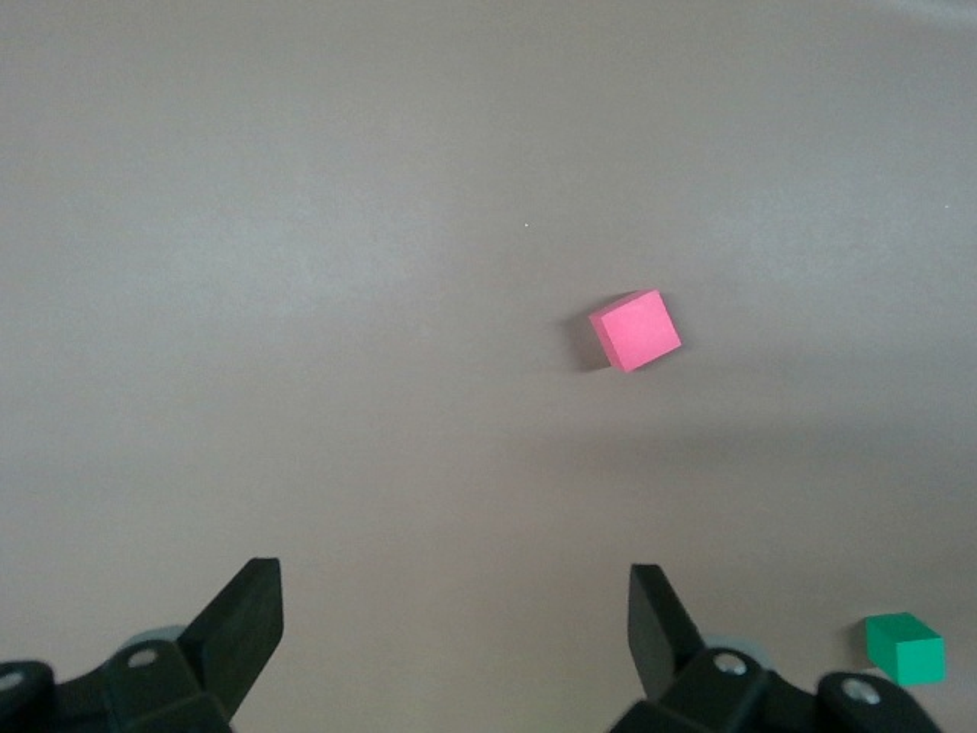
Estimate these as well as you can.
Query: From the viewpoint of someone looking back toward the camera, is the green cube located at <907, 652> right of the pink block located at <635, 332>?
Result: No.
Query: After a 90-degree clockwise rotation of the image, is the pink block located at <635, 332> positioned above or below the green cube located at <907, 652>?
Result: Above.
